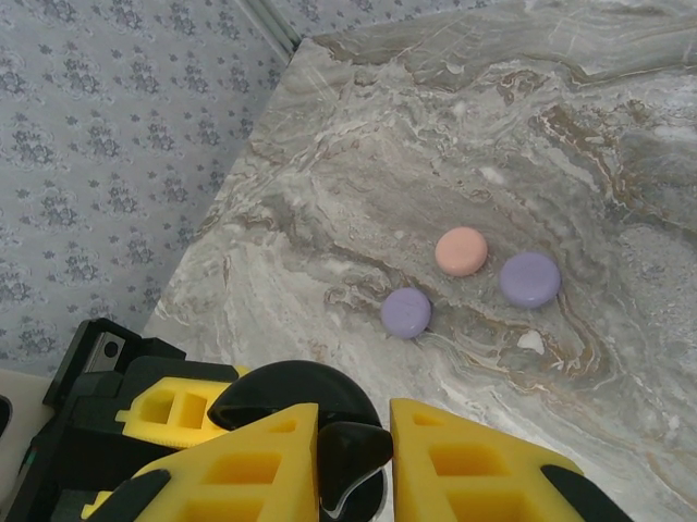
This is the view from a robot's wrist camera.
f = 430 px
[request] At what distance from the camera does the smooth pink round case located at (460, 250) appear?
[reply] 40.1 cm
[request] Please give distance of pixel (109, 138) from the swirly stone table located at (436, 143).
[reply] 46.8 cm
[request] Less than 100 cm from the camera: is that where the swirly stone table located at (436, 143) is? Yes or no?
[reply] yes
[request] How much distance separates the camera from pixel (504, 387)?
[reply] 34.9 cm
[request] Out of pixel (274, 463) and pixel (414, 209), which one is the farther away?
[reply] pixel (414, 209)
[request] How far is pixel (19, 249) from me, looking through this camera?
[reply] 55.6 cm
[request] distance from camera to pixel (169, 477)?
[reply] 6.2 cm
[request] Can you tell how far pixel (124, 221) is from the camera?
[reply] 65.5 cm
